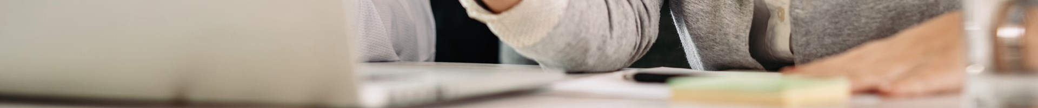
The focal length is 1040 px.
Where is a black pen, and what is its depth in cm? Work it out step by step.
Location: (659, 75)
Endpoints: (624, 76), (707, 72)
Span in the image = sqrt((707 - 624)**2 + (76 - 72)**2) = 83 px
Physical span ~ 9.0 cm
Distance = focal length * physical span / span in the image = 1040 * 9.0 / 83 = 112.8 cm
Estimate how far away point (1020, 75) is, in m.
0.707
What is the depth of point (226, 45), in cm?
73.5
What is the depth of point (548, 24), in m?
1.445
